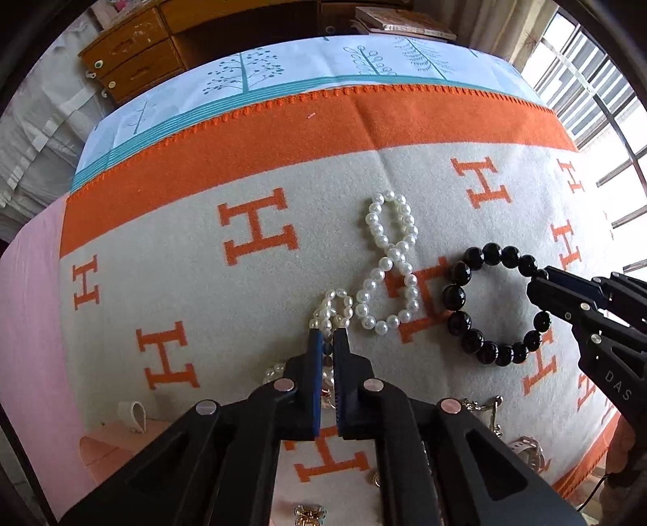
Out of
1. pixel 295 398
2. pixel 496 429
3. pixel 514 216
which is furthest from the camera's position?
pixel 514 216

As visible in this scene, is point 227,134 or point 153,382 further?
point 227,134

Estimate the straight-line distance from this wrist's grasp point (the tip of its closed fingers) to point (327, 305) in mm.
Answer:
19

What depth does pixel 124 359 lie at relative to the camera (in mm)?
134

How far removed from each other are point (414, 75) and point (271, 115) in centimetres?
15.6

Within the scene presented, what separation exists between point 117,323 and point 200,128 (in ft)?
0.566

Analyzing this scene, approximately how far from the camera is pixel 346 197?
0.499 ft

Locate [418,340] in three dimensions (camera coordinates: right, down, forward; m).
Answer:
(0.057, 0.039, 0.136)

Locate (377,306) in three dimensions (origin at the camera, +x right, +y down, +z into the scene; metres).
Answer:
(0.032, 0.018, 0.139)

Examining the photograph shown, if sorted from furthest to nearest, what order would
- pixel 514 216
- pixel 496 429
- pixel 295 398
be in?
1. pixel 514 216
2. pixel 496 429
3. pixel 295 398

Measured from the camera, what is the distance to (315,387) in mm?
79

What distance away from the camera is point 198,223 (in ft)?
0.494

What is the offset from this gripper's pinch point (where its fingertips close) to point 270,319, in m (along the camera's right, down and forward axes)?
(-0.029, -0.009, 0.009)

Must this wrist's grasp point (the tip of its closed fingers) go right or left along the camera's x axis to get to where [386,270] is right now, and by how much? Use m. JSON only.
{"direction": "right", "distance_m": 0.038}

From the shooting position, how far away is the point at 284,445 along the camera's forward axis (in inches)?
4.92

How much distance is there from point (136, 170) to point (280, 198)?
147 millimetres

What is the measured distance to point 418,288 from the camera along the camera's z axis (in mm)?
142

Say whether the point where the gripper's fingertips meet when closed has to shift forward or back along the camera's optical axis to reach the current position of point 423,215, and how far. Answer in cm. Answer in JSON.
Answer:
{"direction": "forward", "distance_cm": 1.9}

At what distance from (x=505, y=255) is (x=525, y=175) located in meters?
0.103

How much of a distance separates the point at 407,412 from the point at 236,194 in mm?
155

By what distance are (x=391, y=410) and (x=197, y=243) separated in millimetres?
146

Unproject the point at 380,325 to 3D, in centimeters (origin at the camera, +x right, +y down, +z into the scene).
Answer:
(3.3, 2.9, 13.6)

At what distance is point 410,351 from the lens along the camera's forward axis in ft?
0.442

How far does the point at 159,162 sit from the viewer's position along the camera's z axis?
162 millimetres

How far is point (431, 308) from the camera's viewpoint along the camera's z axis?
13.9 cm

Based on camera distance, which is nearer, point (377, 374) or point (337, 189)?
point (377, 374)

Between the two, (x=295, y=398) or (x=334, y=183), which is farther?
(x=334, y=183)
